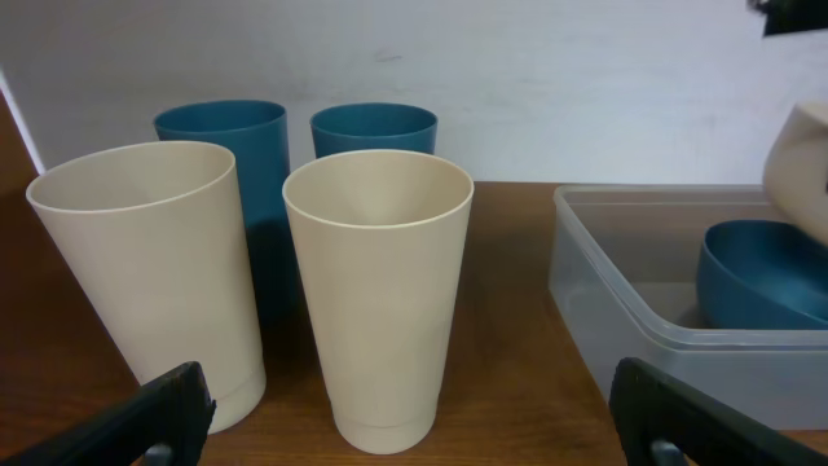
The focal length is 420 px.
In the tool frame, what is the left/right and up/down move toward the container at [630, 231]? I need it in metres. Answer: 0.199 metres to the right, 0.096 metres down
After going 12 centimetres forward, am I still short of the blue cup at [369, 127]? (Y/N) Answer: Y
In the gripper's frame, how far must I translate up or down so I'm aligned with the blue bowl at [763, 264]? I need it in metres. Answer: 0.119 metres down
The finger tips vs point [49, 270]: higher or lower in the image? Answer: lower
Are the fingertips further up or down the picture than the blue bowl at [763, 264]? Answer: down
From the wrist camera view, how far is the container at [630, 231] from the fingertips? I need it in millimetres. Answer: about 356 millimetres
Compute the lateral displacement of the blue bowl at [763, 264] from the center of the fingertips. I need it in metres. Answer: 0.316 metres to the right
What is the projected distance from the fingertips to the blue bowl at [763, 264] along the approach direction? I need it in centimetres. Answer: about 25.6 centimetres
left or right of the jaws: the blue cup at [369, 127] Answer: left
